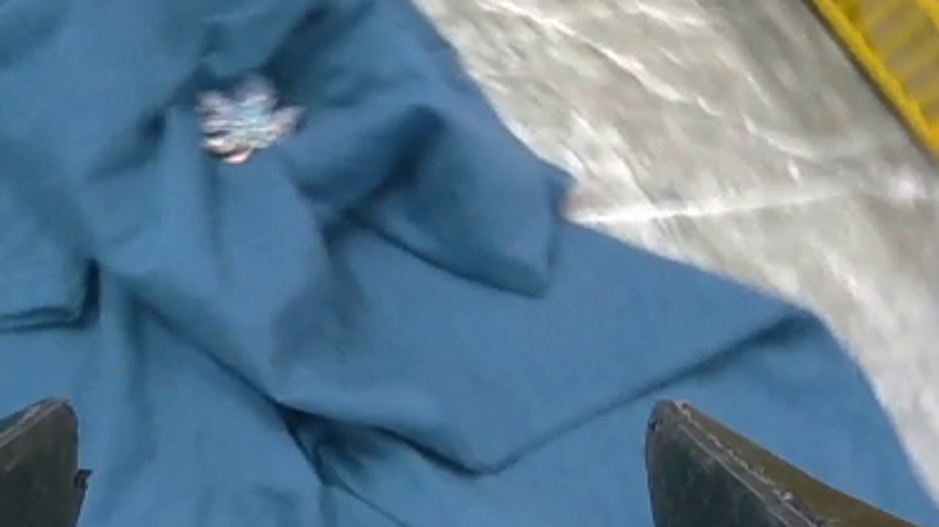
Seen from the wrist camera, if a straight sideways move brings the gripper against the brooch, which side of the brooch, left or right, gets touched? Right.
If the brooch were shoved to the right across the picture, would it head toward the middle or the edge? The middle.
